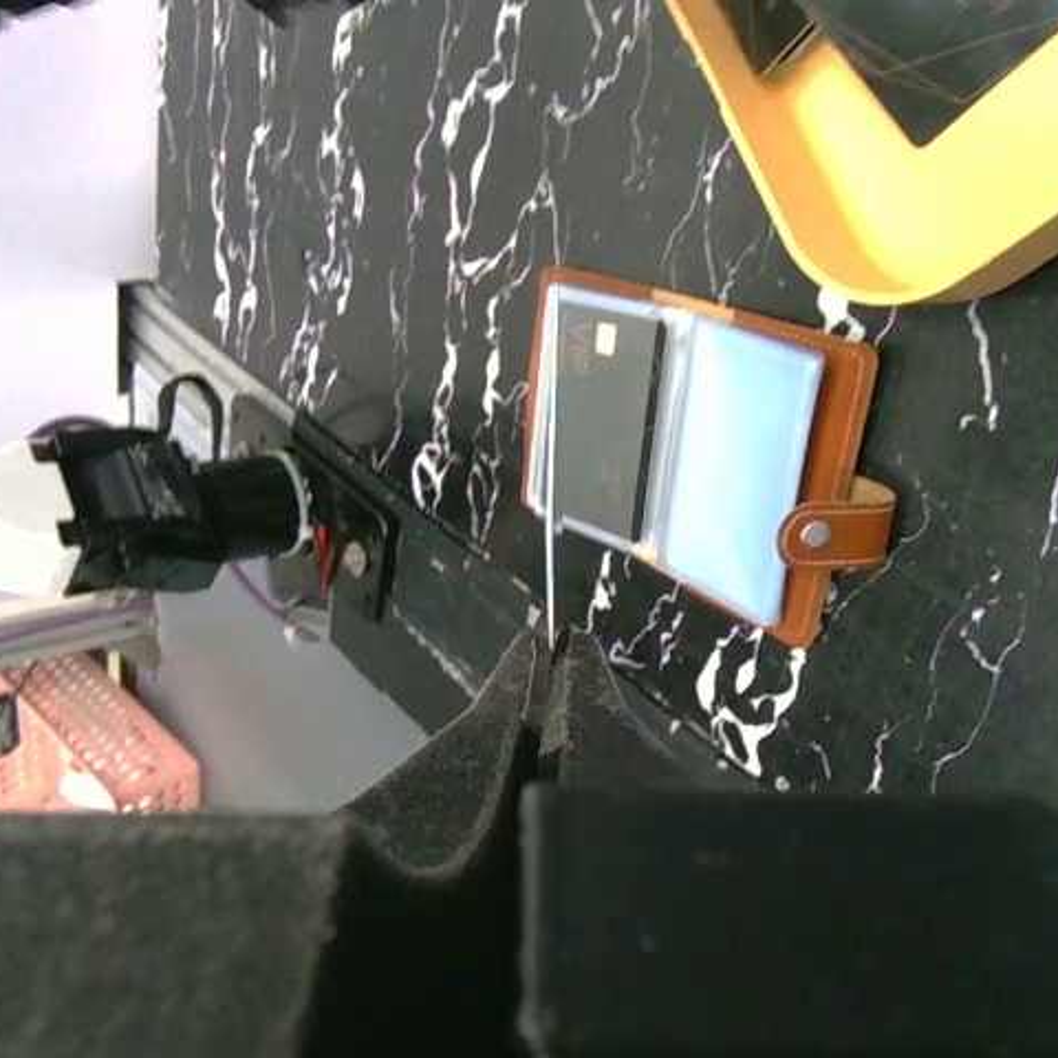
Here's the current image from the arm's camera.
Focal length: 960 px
From where the picture was taken, the card holder at (768, 519) is about 319 mm away.
The 3D distance between the card holder at (768, 519) and the black card at (605, 347) comes to 96 mm.
Tip to tip, the black card at (605, 347) measures about 84 mm.
